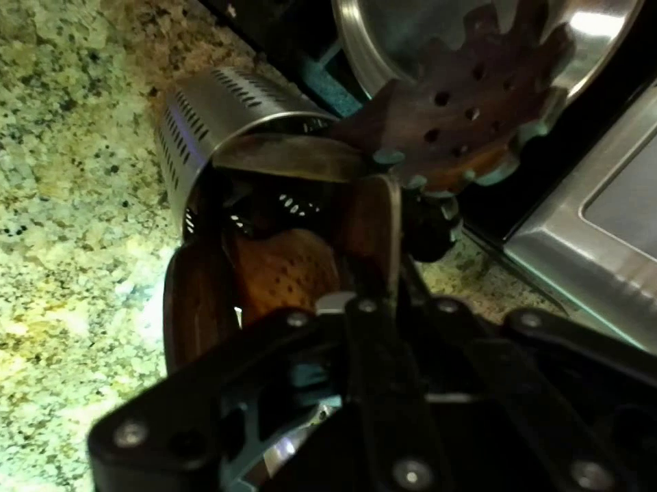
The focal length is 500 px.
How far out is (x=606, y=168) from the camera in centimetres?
40.1

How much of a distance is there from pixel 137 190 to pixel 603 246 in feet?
1.202

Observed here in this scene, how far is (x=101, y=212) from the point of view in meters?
0.413

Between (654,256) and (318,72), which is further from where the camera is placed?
(318,72)

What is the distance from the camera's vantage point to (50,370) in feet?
1.507

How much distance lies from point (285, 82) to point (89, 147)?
6.65 inches

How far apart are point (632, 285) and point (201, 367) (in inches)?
13.61

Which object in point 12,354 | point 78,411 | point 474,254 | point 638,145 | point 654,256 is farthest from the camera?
point 474,254

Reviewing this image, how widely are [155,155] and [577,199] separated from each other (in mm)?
340

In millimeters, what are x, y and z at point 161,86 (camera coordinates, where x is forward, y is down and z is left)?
(389, -127, 133)

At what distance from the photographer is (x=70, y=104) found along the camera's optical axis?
1.210 ft

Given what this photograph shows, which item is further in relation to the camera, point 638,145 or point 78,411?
point 78,411

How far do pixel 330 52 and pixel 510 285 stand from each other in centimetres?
34.6

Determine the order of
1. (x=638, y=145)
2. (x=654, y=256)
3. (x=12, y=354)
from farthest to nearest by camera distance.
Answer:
(x=12, y=354)
(x=638, y=145)
(x=654, y=256)

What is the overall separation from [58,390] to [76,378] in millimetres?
21

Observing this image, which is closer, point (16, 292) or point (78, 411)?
point (16, 292)

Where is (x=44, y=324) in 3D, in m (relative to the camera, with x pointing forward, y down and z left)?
(0.437, 0.072, 0.258)

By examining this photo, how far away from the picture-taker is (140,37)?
0.369m

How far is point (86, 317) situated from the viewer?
1.474ft

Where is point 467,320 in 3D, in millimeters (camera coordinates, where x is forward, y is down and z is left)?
(125, 18, -33)

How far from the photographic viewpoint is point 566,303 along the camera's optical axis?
542 mm

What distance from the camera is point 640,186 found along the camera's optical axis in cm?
38.1

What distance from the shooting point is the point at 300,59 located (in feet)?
1.328
